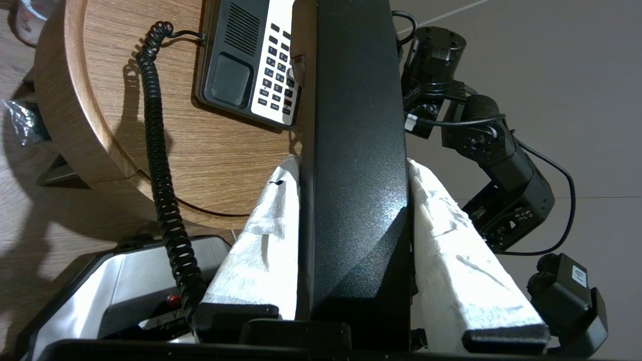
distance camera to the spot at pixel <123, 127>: 34.4 centimeters
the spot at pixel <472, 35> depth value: 84.5 centimeters
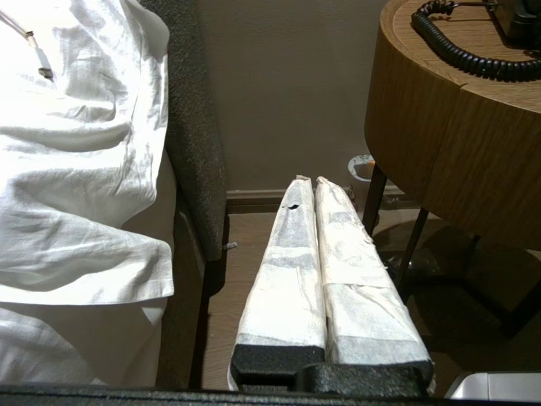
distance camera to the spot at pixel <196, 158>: 61.4 centimeters
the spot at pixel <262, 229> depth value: 101.4 centimeters
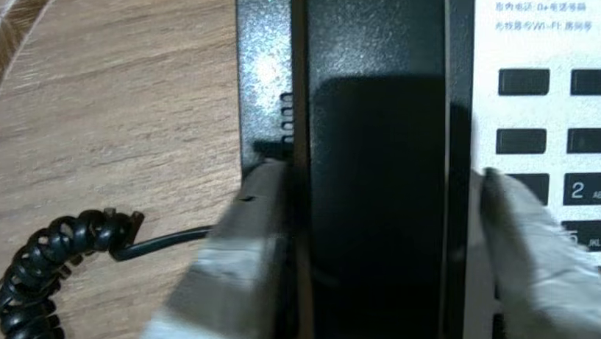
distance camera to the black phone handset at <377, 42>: 11.5 centimeters
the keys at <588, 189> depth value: 14.3 centimeters
